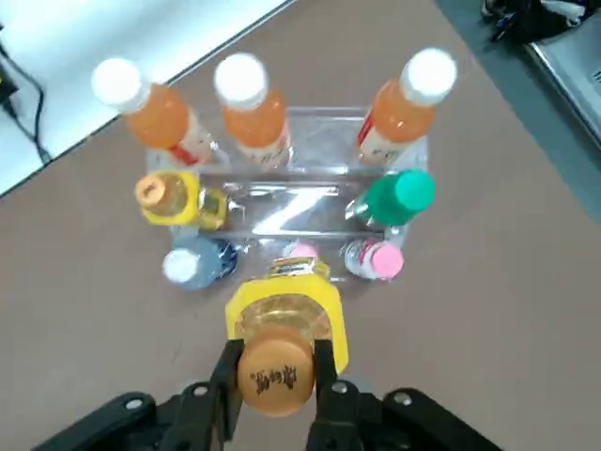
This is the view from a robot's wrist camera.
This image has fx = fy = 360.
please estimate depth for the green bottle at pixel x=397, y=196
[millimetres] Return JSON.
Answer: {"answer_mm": 363}
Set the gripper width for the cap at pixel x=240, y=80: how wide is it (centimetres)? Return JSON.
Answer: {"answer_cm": 4}
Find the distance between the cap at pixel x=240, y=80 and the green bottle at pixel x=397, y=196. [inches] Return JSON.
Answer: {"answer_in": 7}
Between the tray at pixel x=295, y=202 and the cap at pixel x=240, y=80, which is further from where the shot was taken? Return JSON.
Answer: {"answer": "tray"}
